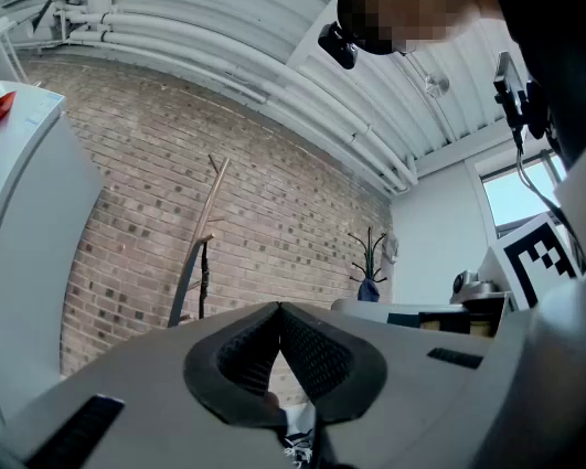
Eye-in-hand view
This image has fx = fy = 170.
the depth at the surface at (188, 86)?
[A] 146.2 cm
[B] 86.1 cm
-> B
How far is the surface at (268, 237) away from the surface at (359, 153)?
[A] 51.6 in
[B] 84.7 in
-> A
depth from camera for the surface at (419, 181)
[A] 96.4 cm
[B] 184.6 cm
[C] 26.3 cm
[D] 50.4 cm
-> B
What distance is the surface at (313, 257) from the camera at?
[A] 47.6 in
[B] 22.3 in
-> A
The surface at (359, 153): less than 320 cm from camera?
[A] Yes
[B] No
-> A
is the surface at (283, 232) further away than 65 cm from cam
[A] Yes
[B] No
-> A
